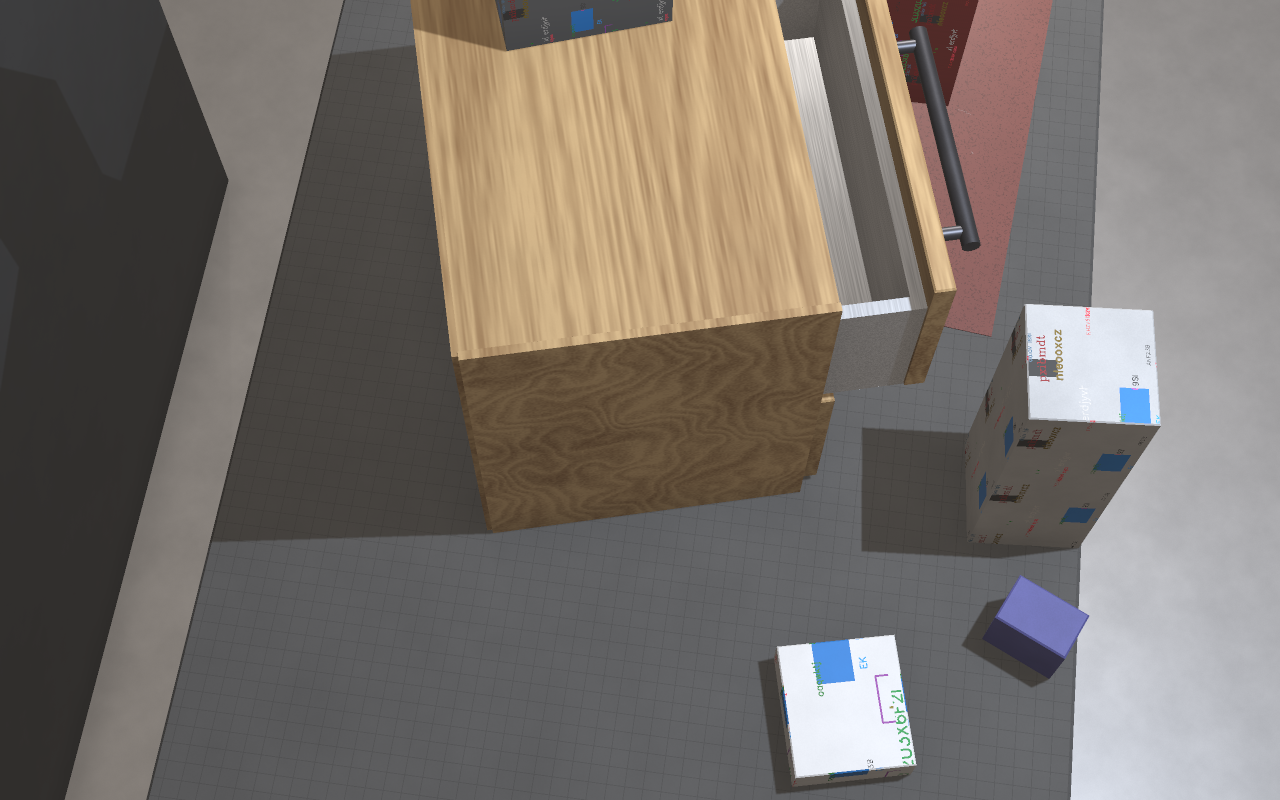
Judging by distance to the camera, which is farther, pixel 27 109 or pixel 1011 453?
pixel 27 109

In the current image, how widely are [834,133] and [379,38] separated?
1.235 ft

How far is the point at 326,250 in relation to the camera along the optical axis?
1.26m

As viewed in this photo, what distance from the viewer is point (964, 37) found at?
1233 mm

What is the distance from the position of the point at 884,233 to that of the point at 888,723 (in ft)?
0.97

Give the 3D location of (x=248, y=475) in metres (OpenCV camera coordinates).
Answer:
(-0.255, 0.049, 1.193)

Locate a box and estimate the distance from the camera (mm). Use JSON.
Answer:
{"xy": [1061, 424], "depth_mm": 998}

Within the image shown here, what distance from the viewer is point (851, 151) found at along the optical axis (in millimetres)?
1097

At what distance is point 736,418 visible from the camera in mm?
1062

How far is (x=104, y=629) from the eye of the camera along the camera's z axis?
1.85 meters

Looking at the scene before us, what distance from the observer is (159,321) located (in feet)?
6.22

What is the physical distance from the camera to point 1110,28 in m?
2.17

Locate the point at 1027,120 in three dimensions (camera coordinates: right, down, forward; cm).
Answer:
(27.6, -19.9, 130.5)

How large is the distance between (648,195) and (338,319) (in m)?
0.34

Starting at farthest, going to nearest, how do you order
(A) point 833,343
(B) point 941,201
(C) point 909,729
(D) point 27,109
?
(D) point 27,109 → (B) point 941,201 → (C) point 909,729 → (A) point 833,343

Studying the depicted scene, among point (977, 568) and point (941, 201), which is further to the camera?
point (941, 201)

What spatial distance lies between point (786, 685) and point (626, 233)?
31.2cm

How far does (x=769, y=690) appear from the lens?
113.7 centimetres
